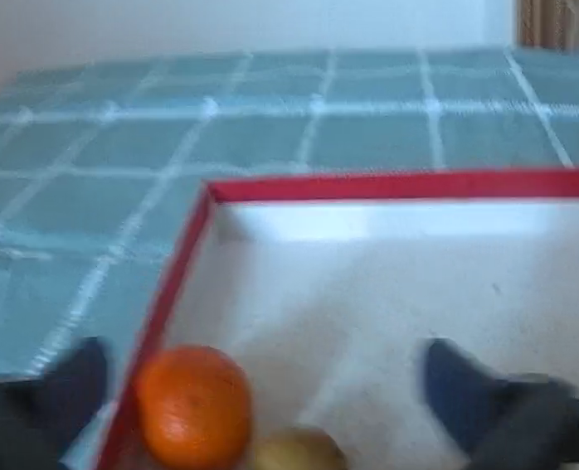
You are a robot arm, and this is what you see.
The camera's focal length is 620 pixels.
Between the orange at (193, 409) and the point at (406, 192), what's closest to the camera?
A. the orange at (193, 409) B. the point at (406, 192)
A. the orange at (193, 409)
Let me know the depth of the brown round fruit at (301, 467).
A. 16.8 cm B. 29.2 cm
A. 16.8 cm
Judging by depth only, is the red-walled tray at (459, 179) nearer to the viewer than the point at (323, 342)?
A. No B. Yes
A. No
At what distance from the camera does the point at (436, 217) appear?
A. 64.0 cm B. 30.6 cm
B. 30.6 cm
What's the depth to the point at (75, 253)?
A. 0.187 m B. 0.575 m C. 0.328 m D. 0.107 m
C. 0.328 m
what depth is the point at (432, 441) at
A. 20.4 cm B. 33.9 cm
A. 20.4 cm
